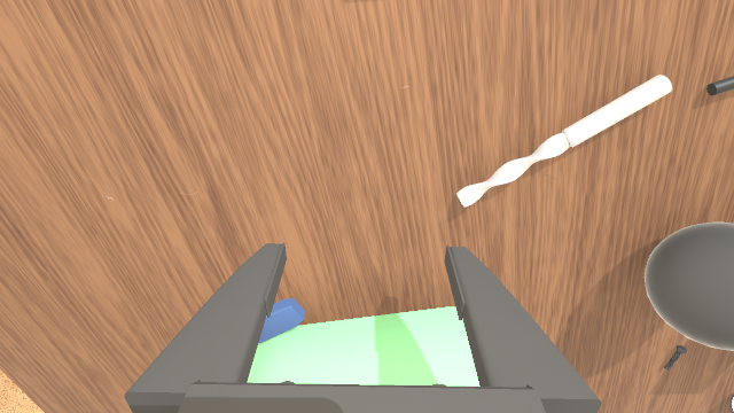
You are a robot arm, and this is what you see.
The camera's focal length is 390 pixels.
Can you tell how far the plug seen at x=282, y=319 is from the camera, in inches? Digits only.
8.2
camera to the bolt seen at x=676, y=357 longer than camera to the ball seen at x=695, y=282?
Yes
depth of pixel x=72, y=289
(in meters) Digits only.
0.206
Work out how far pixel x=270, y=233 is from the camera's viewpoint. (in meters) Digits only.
0.191
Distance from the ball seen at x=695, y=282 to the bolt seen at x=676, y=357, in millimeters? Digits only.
113
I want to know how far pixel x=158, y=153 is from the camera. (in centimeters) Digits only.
16.9
